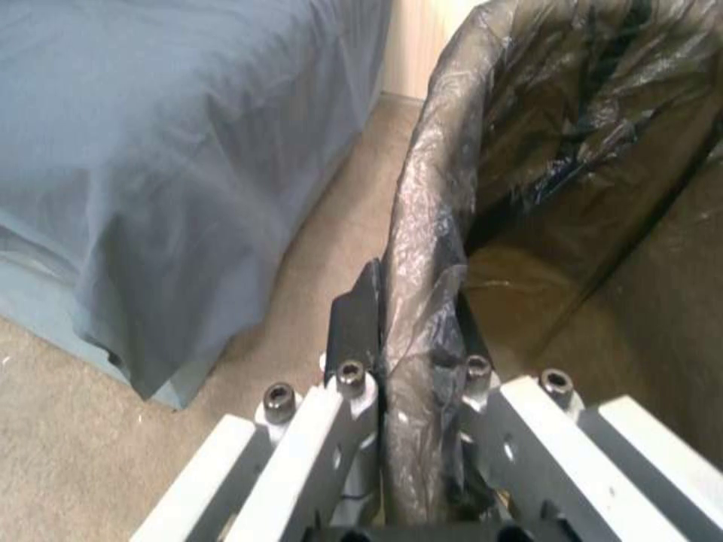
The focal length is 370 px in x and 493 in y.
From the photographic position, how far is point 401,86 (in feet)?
3.245

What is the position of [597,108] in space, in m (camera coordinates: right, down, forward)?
(0.125, -0.065, 0.191)

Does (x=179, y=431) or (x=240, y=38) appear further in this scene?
(x=179, y=431)

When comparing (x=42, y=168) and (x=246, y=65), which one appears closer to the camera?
(x=42, y=168)

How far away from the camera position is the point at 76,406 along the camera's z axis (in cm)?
47.4

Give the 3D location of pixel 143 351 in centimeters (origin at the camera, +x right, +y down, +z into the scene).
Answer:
(-19.5, 5.3, 32.6)

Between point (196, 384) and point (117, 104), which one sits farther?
point (196, 384)

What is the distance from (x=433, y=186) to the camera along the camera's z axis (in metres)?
0.124

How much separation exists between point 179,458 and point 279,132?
0.323 metres

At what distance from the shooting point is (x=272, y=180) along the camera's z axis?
0.435 metres

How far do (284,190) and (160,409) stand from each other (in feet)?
0.901

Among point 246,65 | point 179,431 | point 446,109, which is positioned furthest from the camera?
point 179,431

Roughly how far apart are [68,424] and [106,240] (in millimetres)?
308

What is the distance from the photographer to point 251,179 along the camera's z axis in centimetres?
39.8

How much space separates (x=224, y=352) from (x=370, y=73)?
475 millimetres

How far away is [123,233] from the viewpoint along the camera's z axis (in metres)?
0.279

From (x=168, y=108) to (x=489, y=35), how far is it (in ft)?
0.899

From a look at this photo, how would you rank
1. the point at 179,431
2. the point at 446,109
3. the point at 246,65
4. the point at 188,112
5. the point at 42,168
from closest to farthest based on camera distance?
the point at 446,109 < the point at 42,168 < the point at 188,112 < the point at 246,65 < the point at 179,431

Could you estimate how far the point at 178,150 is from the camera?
1.021 feet

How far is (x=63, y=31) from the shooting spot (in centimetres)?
37.4

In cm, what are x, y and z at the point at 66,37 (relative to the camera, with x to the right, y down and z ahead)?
(-29.8, -18.0, 36.7)

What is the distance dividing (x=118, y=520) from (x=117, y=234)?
0.275 m

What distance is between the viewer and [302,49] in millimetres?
467
